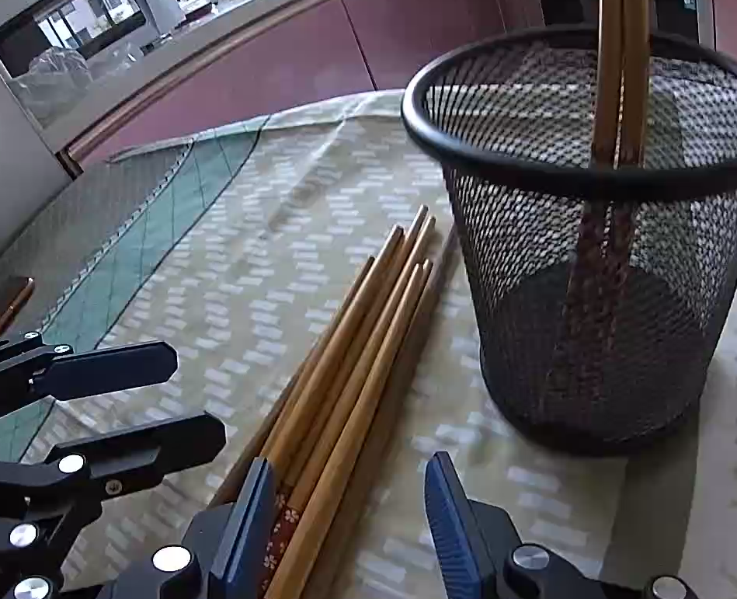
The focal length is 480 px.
The camera is separated from the spot at pixel 79,374 by 6.4 inches.
The camera is separated from the spot at pixel 398,214 by 9.5 inches.
The spot at pixel 290,51 lies at roughly 34.7 inches from the camera.
The spot at pixel 213,349 lies at roughly 8.5 inches from the camera.
Between the spot at pixel 170,338 and the spot at pixel 426,20, the one more in the foreground is the spot at pixel 170,338.
Seen from the camera, the spot at pixel 609,12 lies at a depth of 4.0 inches.
As the crow flies, the spot at pixel 79,374 to the spot at pixel 398,214 is 6.6 inches.
The spot at pixel 213,349 lies at a distance from the spot at pixel 290,51 of about 33.8 inches.
